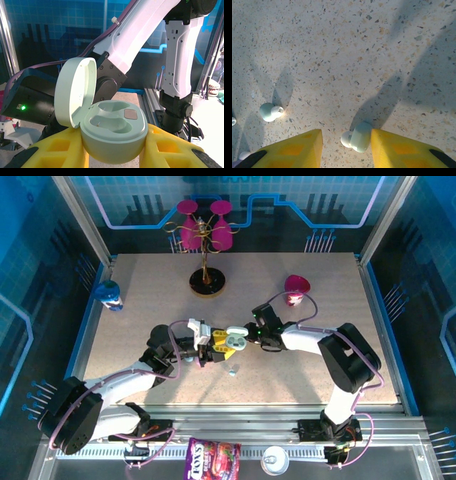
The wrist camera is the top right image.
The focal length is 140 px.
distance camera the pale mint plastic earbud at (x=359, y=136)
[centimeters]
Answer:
~10.1 cm
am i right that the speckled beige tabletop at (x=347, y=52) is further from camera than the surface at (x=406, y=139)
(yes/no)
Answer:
yes
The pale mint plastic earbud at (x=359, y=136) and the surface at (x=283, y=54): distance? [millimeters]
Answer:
~117 mm
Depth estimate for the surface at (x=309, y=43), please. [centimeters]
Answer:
~13.3 cm
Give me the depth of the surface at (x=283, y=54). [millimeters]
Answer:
~150 mm
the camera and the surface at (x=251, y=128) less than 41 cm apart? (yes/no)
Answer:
yes
